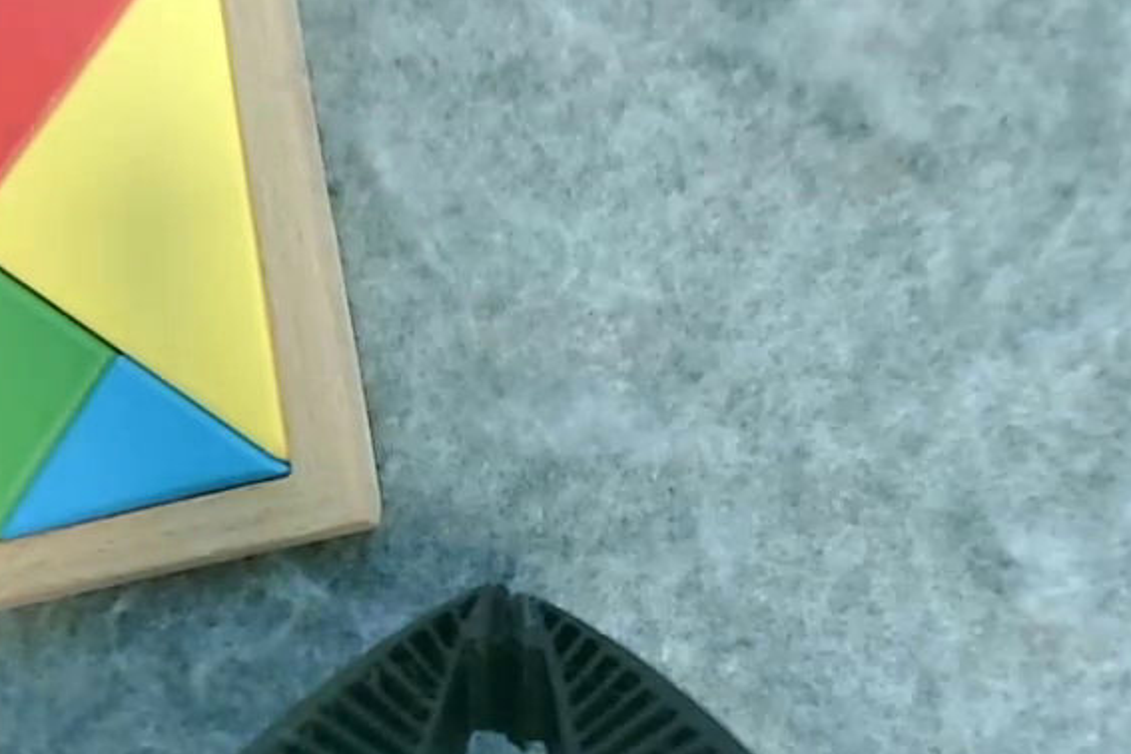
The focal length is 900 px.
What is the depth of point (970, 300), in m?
0.131
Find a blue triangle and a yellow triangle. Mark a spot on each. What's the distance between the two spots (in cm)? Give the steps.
Blue triangle: pixel (138, 447), depth ≈ 13.6 cm
Yellow triangle: pixel (120, 214), depth ≈ 14.2 cm
Offset in the image plane ≈ 3.7 cm
Depth offset = 14.2 − 13.6 = 0.6 cm
Straight-line distance = √(offset in the image plane² + depth offset²) = √(3.7² + 0.6²) = 3.7 cm
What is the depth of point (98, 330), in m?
0.139
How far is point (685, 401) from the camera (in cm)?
13.5
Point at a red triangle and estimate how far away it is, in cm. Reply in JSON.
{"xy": [0, 34], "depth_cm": 15.0}
